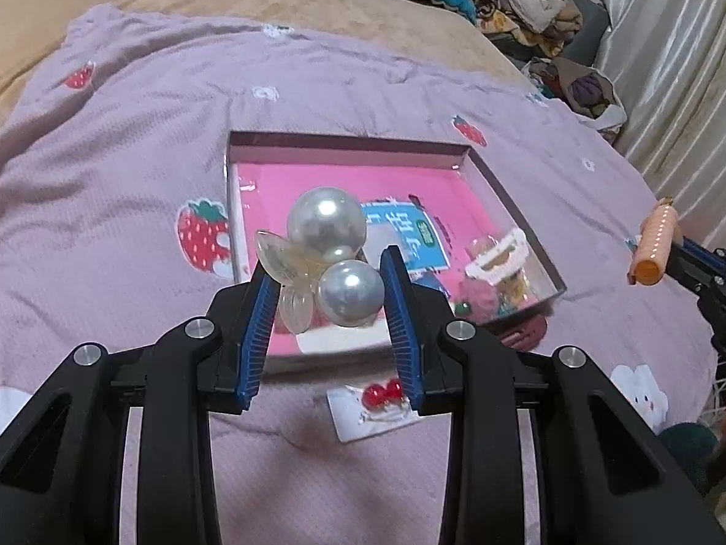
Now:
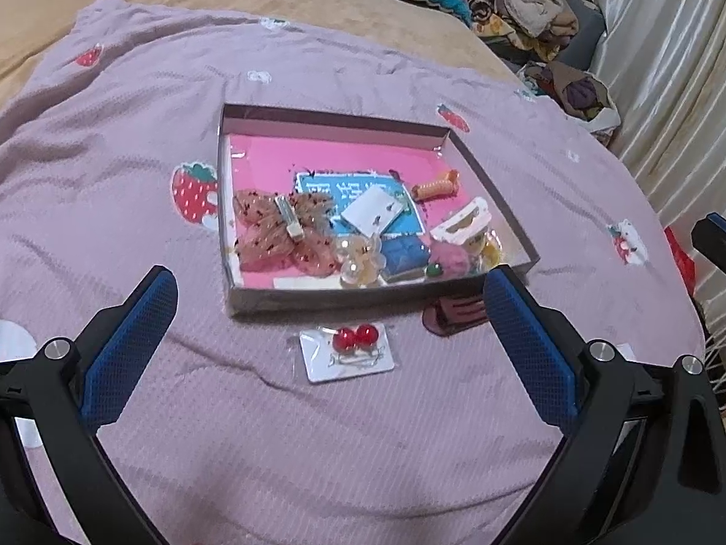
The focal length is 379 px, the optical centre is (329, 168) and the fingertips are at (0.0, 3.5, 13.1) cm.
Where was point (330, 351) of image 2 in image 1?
[359, 409]
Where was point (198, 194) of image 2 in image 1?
[207, 238]
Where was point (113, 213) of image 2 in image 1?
[115, 262]
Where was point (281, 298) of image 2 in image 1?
[307, 359]
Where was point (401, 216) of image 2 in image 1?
[424, 249]
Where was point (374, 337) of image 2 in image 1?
[404, 391]
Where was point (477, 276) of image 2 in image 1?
[511, 314]
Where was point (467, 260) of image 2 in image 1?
[496, 297]
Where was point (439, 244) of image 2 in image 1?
[469, 281]
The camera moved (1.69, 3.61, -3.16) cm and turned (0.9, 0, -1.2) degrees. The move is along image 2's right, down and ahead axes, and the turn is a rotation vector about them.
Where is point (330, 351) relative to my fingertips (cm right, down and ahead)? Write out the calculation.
Match in image 1: (359, 409)
Lens distortion: too large to triangulate
Depth ≈ 24.9 cm
Right of the camera ≈ 0.1 cm
Down from the camera ≈ 13.1 cm
Offset = (right, down, depth) - fingertips = (0.1, 13.1, 24.9) - (0.0, 3.5, 13.1) = (0.1, 9.6, 11.8) cm
Between the fingers? no
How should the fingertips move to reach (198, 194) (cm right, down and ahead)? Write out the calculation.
Match in image 1: (207, 238)
Lens distortion: small
Without the rotation = (207, 238) rotated by (-0.9, 0, 1.2) degrees = (205, 242)
Parallax in y = 242 - 194 = 48 px
Pixels from centre = 242 - 168 = 74 px
Depth = (focal length * move down - pixels from centre * move ahead) / parallax = (379 * 3.61 - 74 * (-3.16)) / 48 = (1368.19 - (-233.84)) / 48 = 1602.03 / 48 = 33.4 cm
Right of the camera ≈ -12.0 cm
Down from the camera ≈ 2.4 cm
Offset = (right, down, depth) - fingertips = (-12.0, 2.4, 33.4) - (0.0, 3.5, 13.1) = (-12.0, -1.1, 20.3) cm
Between the fingers? no
